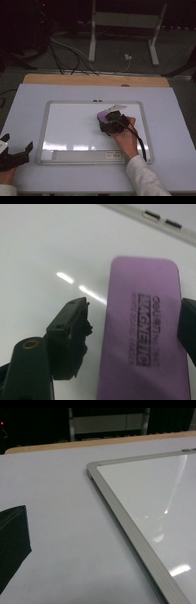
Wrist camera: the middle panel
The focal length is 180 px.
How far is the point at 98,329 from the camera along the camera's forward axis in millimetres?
139

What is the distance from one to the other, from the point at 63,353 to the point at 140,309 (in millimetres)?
56

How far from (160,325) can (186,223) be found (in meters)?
0.155

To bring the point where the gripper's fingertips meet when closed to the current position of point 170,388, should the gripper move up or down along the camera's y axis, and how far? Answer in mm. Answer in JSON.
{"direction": "down", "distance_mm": 38}

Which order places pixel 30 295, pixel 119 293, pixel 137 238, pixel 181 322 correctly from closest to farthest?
pixel 181 322, pixel 119 293, pixel 30 295, pixel 137 238

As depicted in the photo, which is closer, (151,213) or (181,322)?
(181,322)

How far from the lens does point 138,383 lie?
0.089 meters

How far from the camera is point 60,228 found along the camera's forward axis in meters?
0.188

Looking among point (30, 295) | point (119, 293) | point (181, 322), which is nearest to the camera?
point (181, 322)

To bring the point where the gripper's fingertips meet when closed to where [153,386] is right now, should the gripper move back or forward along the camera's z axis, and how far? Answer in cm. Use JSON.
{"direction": "back", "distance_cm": 2.1}

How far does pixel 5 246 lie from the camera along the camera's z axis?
182mm

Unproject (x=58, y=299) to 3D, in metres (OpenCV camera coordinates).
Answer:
(-0.033, -0.002, 0.153)

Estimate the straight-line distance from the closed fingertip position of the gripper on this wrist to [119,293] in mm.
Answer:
16

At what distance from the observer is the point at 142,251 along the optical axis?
169 mm

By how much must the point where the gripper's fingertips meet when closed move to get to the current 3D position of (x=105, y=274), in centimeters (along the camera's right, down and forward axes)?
(-1.3, -3.1, 5.0)

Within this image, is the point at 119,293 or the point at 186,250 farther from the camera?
the point at 186,250

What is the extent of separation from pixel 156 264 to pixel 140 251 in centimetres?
3.3

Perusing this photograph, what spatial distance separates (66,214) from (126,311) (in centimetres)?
14.5

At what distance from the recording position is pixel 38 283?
0.527 ft

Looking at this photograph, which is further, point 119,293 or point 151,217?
point 151,217

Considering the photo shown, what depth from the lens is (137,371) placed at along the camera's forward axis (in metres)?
0.091

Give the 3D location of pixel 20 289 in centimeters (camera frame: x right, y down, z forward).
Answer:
(-6.6, -1.1, 15.9)

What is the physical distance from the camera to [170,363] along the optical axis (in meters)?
0.090

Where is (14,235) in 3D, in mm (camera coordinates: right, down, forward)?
(-84, -67, 188)

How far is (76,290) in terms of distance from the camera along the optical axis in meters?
0.155

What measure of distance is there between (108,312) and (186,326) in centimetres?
4.6

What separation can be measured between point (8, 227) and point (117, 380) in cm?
18.7
